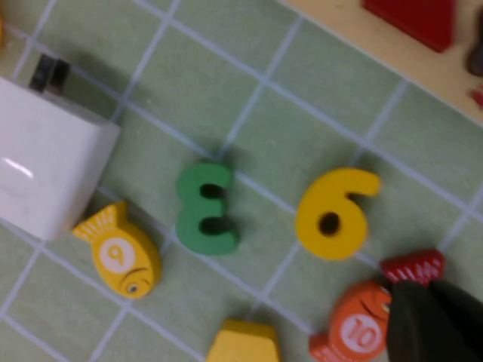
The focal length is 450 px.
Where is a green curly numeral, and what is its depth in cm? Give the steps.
Pixel: (205, 209)
Edges: (207, 162), (207, 255)
Size in the image = 255 − 162 = 93 px
Real size ≈ 4.0 cm
Depth = focal length × real size ÷ size in the image = 450 × 4.0 ÷ 93 = 19.4 cm
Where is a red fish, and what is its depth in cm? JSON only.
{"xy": [411, 265], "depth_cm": 18.8}
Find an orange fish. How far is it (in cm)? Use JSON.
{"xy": [351, 332], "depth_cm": 19.2}
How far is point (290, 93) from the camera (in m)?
0.19
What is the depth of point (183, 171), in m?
0.20
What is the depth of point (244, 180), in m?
0.20
